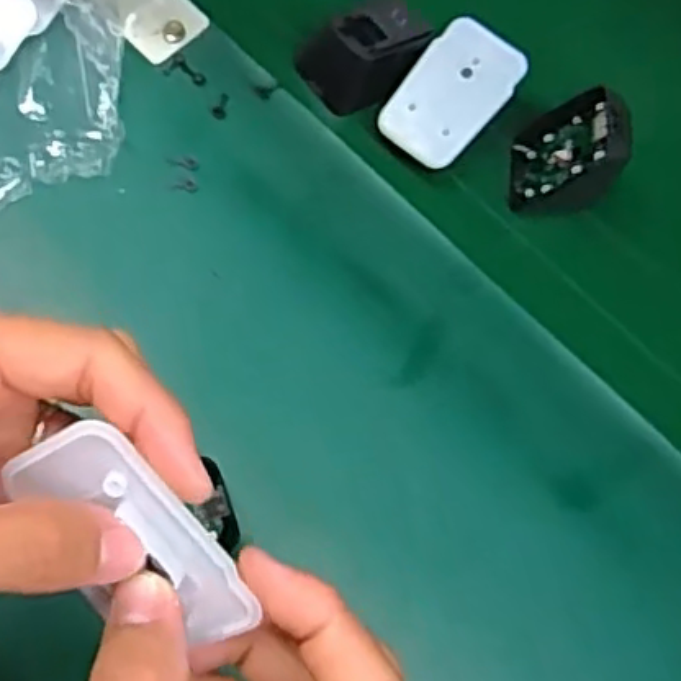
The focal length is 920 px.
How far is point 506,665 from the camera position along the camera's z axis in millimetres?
416

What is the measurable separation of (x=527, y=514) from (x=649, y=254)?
153 mm

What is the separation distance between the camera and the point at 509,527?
1.443 ft

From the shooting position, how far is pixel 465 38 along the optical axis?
0.465 m

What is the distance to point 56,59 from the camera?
451mm

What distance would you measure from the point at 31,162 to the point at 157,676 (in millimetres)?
303

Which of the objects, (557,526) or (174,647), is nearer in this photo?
(174,647)

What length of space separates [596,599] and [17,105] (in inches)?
14.04

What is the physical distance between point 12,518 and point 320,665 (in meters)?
0.080

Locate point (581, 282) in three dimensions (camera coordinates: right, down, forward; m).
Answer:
(0.115, -0.030, 0.490)

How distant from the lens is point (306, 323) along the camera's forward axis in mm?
445

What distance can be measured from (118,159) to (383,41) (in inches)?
5.73

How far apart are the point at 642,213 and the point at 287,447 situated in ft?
0.730

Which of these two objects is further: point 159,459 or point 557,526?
point 557,526

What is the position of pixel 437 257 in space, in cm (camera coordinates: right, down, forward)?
(4.3, -4.0, 45.3)

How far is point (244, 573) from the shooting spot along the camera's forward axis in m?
0.231

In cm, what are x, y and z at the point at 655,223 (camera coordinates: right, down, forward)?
(15.6, -6.1, 50.8)

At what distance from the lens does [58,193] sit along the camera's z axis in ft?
1.428

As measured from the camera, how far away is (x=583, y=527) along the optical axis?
0.445 metres

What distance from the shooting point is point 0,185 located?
433 mm
